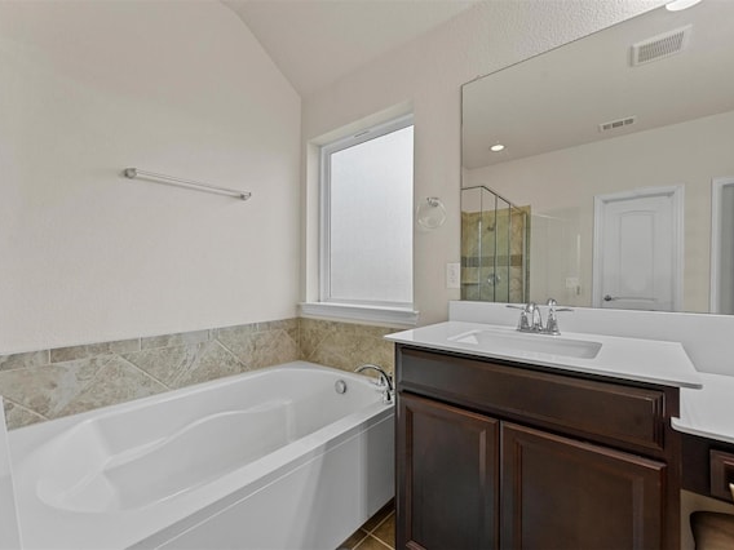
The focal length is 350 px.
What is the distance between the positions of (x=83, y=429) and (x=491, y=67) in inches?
94.4

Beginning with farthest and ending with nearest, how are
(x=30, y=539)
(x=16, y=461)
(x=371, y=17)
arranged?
(x=371, y=17)
(x=16, y=461)
(x=30, y=539)

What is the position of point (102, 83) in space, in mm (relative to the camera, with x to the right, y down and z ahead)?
(-1207, -876, 1583)

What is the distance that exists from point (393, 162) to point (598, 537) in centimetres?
194

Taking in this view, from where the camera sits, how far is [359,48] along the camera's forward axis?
79.9 inches

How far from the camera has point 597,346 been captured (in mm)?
1214

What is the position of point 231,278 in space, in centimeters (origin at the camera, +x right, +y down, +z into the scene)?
(-81, 2, 209)

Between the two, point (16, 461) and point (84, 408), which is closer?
point (16, 461)

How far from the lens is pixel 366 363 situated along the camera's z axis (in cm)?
211

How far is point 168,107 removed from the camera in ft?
5.90

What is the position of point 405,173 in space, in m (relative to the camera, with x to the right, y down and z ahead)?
(0.23, -0.62, 2.12)

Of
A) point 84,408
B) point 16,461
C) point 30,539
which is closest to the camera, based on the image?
point 30,539

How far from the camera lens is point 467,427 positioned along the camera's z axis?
1126 mm

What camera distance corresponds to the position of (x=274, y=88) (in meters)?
2.32

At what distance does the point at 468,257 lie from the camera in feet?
5.69

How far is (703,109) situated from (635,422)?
111 centimetres

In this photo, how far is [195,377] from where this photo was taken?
75.2 inches

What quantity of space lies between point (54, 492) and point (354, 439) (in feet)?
3.43

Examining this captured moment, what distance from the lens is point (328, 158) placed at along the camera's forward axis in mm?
2544

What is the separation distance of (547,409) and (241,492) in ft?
3.03

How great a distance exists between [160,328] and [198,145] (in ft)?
3.30

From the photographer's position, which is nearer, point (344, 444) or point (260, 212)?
point (344, 444)

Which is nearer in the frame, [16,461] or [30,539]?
[30,539]
